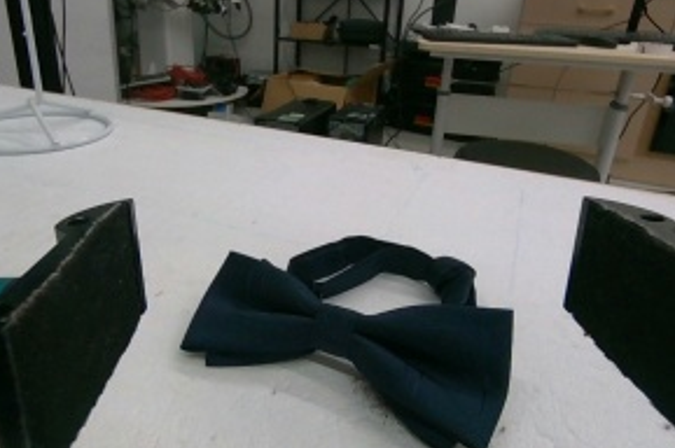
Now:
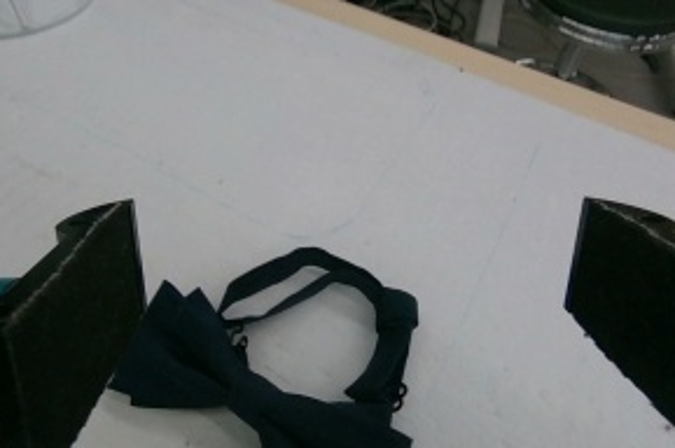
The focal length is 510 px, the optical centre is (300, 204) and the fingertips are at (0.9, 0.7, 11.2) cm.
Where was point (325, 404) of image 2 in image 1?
[418, 305]
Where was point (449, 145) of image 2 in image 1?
[449, 194]
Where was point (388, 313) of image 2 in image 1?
[446, 268]
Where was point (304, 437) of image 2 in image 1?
[402, 338]
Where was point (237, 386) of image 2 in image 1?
[326, 313]
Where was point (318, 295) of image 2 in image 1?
[370, 281]
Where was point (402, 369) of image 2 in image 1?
[474, 301]
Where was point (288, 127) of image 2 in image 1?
[305, 189]
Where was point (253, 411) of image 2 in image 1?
[346, 329]
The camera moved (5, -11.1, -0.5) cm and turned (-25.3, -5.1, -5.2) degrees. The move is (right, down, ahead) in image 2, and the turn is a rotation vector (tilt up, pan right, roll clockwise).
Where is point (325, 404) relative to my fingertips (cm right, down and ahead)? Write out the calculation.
In image 1: (418, 305)
Lens distortion: small
Corrected for the turn = (418, 305) rotated by (25.3, 5.1, 5.2) degrees = (469, 89)
Shift in y = 89 − 404 = -315 px
Pixels from centre = 89 − 204 = -115 px
Depth = (focal length × move down − pixels from centre × move ahead) / shift = (510 × (-11.1) − (-115) × (-0.5)) / (-315) = (-5661 − 57.5) / (-315) = -5718.5 / (-315) = 18.2 cm
Right of the camera = (x − centre x) × depth / focal length = (325 − 300) × 18.2 / 510 = 0.9 cm
Down from the camera = (y − centre y) × depth / focal length = (404 − 204) × 18.2 / 510 = 7.1 cm
From the fingertips = (right, down, depth) − fingertips = (0.9, 7.1, 18.2) − (0.9, 0.7, 11.2) = (0.0, 6.4, 7.0) cm
Would closing now pinch that exact spot? no
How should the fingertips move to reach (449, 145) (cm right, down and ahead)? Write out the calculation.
In image 1: (449, 194)
Lens distortion: small
Corrected for the turn = (449, 194) rotated by (25.3, 5.1, 5.2) degrees = (532, -35)
Shift in y = -35 − 145 = -180 px
Pixels from centre = -35 − 204 = -239 px
Depth = (focal length × move down − pixels from centre × move ahead) / shift = (510 × (-11.1) − (-239) × (-0.5)) / (-180) = (-5661 − 119.5) / (-180) = -5780.5 / (-180) = 32.1 cm
Right of the camera = (x − centre x) × depth / focal length = (449 − 300) × 32.1 / 510 = 9.4 cm
Down from the camera = (y − centre y) × depth / focal length = (145 − 204) × 32.1 / 510 = -3.7 cm
From the fingertips = (right, down, depth) − fingertips = (9.4, -3.7, 32.1) − (0.9, 0.7, 11.2) = (8.5, -4.4, 20.9) cm
Would closing now pinch that exact spot? no
